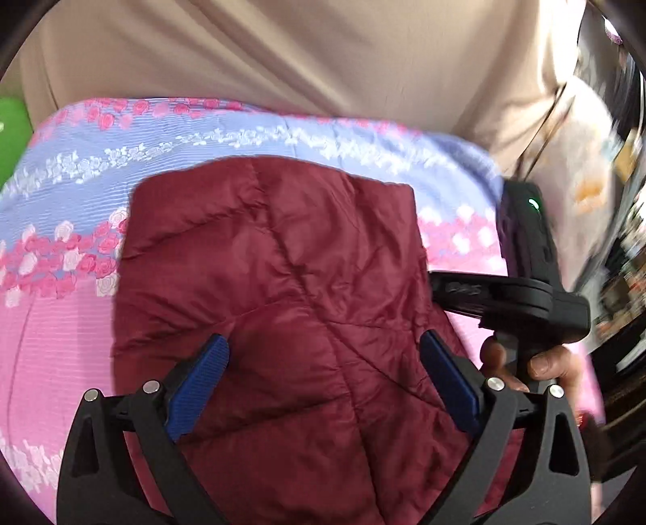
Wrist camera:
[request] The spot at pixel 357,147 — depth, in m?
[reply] I'd say 0.454 m.
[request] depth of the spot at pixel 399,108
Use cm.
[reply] 48.3 cm, roughly.
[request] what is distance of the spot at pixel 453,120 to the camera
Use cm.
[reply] Looks like 51.8 cm.
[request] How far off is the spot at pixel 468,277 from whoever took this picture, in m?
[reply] Approximately 0.133 m.
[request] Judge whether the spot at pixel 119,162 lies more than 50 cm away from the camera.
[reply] Nope.
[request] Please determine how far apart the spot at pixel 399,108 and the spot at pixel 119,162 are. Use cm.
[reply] 59.8 cm or so.
